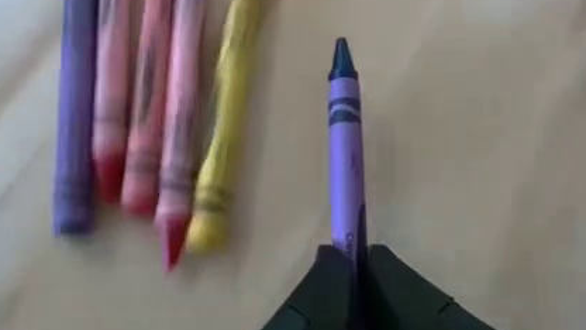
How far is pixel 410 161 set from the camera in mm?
125

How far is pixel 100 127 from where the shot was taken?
0.114 m

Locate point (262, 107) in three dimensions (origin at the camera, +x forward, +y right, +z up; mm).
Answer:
(126, -8, 15)

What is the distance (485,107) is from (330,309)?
0.290 feet

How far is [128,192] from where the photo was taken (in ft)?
0.366

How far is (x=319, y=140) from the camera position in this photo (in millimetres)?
125

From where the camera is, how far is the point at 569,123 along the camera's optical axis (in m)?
0.133

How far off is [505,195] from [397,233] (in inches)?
1.32

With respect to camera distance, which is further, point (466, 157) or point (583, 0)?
point (583, 0)

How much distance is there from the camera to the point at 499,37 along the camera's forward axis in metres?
0.141

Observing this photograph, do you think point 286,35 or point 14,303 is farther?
point 286,35

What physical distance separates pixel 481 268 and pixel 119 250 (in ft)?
0.304

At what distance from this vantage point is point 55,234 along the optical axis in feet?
0.365

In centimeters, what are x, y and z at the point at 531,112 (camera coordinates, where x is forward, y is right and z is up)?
(13.4, 7.1, 1.6)

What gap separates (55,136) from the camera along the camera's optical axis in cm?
11.9

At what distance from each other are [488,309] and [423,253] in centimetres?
2.2
